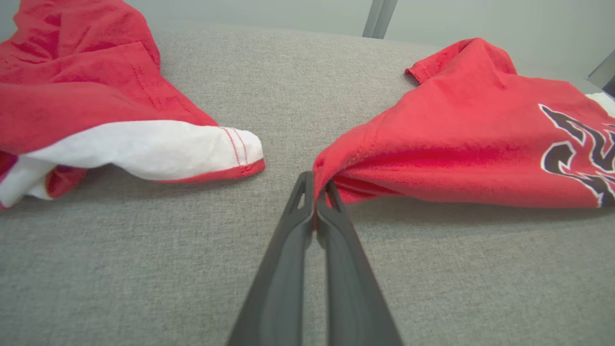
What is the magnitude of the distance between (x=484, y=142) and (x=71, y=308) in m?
0.247

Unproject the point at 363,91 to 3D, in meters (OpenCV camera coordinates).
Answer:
(0.058, -0.075, 0.241)

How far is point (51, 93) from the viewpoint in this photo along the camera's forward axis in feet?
0.333

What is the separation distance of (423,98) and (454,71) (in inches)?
2.41

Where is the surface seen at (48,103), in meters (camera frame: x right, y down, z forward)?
(-0.115, -0.027, 0.098)

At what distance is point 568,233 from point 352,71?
23.8 cm

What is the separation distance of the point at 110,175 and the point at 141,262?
0.061 meters

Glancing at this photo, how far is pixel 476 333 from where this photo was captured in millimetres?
124

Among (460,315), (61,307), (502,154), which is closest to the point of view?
(61,307)

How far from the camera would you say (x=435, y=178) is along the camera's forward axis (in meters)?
0.139

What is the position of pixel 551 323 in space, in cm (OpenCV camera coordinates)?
(14.9, 9.8, 13.3)

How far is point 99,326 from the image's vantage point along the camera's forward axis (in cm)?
10.1

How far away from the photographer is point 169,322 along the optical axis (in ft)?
0.349

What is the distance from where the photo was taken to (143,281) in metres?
0.114

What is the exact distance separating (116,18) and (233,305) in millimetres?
223

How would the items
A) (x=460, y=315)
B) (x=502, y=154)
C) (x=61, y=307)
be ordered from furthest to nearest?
(x=502, y=154), (x=460, y=315), (x=61, y=307)

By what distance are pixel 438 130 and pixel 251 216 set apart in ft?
0.442

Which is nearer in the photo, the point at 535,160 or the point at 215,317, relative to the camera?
the point at 215,317

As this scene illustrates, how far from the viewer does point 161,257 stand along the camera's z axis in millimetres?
121

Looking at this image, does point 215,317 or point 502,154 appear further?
point 502,154

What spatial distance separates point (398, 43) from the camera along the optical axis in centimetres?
37.1

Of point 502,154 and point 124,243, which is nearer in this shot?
point 124,243

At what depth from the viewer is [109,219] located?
12.7 centimetres
